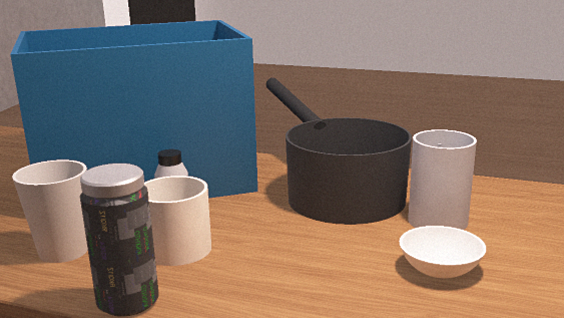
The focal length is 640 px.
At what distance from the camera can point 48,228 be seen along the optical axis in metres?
0.72

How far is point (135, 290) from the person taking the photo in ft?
2.05

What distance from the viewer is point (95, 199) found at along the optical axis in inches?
23.36

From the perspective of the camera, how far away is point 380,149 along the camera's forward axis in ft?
3.09

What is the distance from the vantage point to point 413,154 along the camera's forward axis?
79.6 centimetres

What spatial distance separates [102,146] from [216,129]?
15.3 centimetres

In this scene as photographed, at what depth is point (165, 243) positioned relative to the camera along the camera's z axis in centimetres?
72.2

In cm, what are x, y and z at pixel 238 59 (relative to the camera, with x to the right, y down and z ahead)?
(-5.7, -13.2, 86.6)

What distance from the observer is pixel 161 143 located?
871 mm

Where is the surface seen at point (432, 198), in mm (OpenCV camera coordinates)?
(184, 48, 782)

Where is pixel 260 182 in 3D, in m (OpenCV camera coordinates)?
(-0.032, 0.035, 0.972)

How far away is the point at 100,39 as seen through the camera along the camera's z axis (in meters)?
0.99

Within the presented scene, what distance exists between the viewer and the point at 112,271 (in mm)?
611
